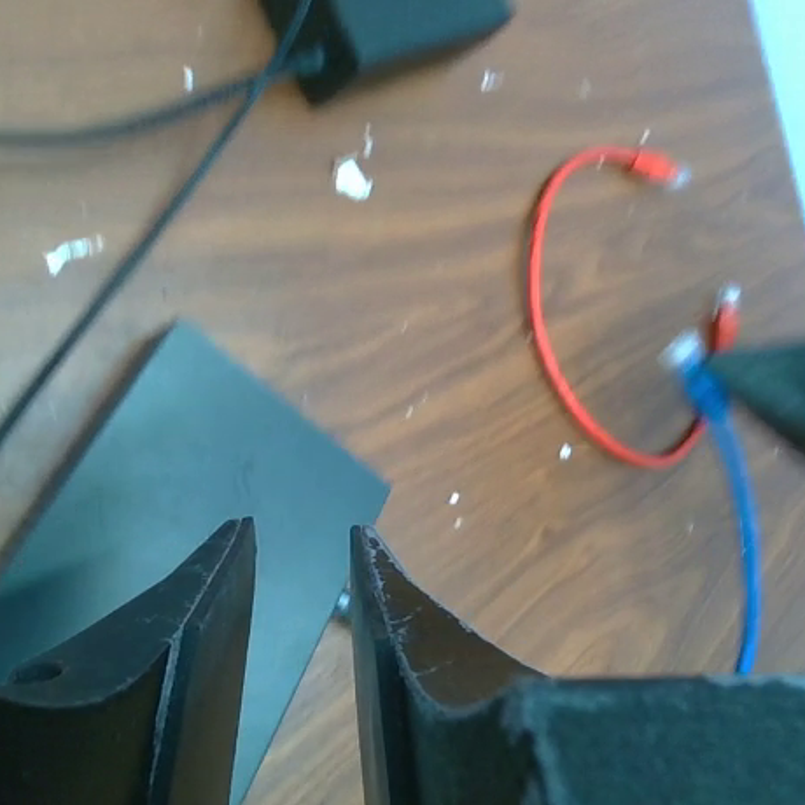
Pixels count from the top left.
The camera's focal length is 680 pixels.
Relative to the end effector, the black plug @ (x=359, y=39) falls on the right.
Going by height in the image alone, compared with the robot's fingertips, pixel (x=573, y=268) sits higher.
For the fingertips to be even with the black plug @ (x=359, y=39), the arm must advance 0.192 m.
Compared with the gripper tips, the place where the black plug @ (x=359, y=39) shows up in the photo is higher.
